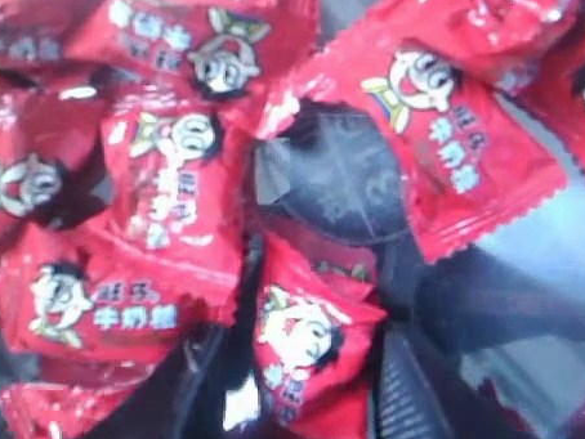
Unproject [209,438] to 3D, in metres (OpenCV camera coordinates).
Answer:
(-0.013, 0.034, 0.100)

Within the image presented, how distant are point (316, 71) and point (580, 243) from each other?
2.29 inches

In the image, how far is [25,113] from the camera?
108 millimetres

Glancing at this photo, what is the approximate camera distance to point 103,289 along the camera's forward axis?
108 mm

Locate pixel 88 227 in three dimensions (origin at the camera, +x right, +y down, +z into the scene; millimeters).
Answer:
(-35, 1, 112)

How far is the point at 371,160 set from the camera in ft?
0.386

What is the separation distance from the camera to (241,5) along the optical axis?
0.103 meters

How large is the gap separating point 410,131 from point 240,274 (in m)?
0.038

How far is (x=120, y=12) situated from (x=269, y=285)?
0.051m

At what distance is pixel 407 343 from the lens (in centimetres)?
10.6

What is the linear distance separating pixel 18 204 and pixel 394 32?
0.069 meters

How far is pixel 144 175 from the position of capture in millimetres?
111

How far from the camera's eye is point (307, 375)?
0.105m

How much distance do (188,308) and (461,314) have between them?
5.2cm

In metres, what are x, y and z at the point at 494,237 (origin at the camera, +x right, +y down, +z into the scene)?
(0.038, 0.003, 0.118)

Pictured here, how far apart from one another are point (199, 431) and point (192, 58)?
5.9cm

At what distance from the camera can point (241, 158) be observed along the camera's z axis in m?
0.113

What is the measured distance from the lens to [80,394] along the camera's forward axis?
11.4 cm
